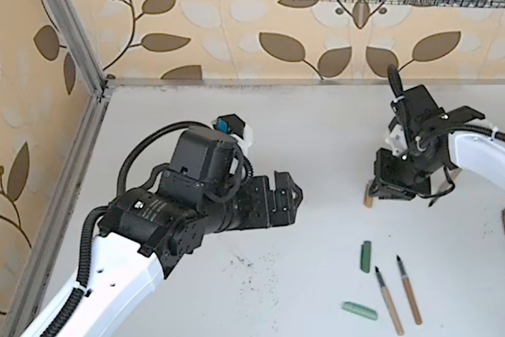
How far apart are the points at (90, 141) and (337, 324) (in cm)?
66.0
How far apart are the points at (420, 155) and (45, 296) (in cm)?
68.3
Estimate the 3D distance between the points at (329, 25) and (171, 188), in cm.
67.7
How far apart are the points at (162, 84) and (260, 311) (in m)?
0.607
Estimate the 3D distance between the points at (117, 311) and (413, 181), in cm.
53.0
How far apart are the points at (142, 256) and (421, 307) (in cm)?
55.4
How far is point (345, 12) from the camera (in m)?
1.137
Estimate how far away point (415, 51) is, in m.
1.222
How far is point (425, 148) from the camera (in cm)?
77.5
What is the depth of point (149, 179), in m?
0.592
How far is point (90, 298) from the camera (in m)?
0.468
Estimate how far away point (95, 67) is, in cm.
124.7
